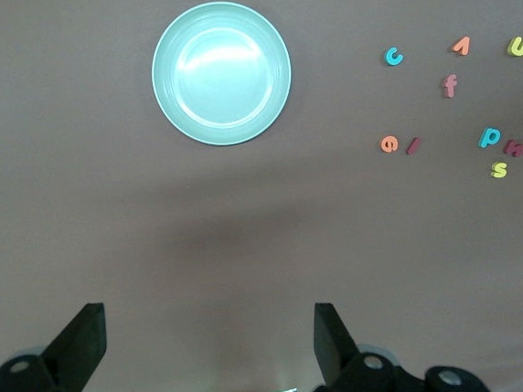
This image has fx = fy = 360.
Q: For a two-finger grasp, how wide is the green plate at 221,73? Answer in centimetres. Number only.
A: 19.8
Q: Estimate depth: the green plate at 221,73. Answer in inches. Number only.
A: 20.4
